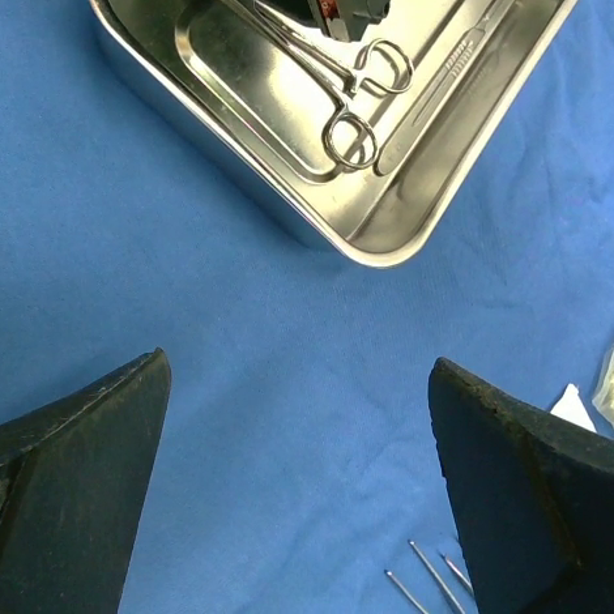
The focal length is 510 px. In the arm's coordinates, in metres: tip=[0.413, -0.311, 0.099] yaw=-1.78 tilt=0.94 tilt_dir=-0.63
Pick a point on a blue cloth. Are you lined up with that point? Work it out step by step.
Blue cloth: at (68, 241)
Where the gripper would land if it went straight down: (209, 342)
Error right in the image ≈ -0.055 m
Error up in the image ≈ 0.041 m
Image right, in the arm's axes = (cos(yaw), sin(yaw)) = (cos(-1.78), sin(-1.78)) = (-0.208, -0.978)
Image up, in the arm's axes = (-sin(yaw), cos(yaw)) = (0.978, -0.208)
Move = error right · image right + error up · image up = -0.055 · (-0.208, -0.978) + 0.041 · (0.978, -0.208) = (0.052, 0.045) m
Goal = tip + move = (0.413, -0.311) + (0.052, 0.045) = (0.465, -0.266) m
Distance to move = √(0.052² + 0.045²) = 0.069 m
Lined up (within 0.02 m)? 0.069 ≥ 0.02, so no
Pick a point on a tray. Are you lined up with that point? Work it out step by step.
Tray: at (230, 90)
Where the gripper would land if it went straight down: (209, 342)
Error right in the image ≈ 0.009 m
Error up in the image ≈ 0.107 m
Image right, in the arm's axes = (cos(yaw), sin(yaw)) = (cos(-1.78), sin(-1.78)) = (-0.208, -0.978)
Image up, in the arm's axes = (-sin(yaw), cos(yaw)) = (0.978, -0.208)
Move = error right · image right + error up · image up = 0.009 · (-0.208, -0.978) + 0.107 · (0.978, -0.208) = (0.103, -0.031) m
Goal = tip + move = (0.413, -0.311) + (0.103, -0.031) = (0.516, -0.342) m
Distance to move = √(0.103² + (-0.031)²) = 0.108 m
Lined up (within 0.02 m)? 0.108 ≥ 0.02, so no
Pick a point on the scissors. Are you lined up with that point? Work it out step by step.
Scissors: at (308, 58)
Where the gripper would land if it went straight down: (209, 342)
Error right in the image ≈ 0.045 m
Error up in the image ≈ 0.128 m
Image right, in the arm's axes = (cos(yaw), sin(yaw)) = (cos(-1.78), sin(-1.78)) = (-0.208, -0.978)
Image up, in the arm's axes = (-sin(yaw), cos(yaw)) = (0.978, -0.208)
Move = error right · image right + error up · image up = 0.045 · (-0.208, -0.978) + 0.128 · (0.978, -0.208) = (0.116, -0.071) m
Goal = tip + move = (0.413, -0.311) + (0.116, -0.071) = (0.529, -0.382) m
Distance to move = √(0.116² + (-0.071)²) = 0.136 m
Lined up (within 0.02 m)? 0.136 ≥ 0.02, so no
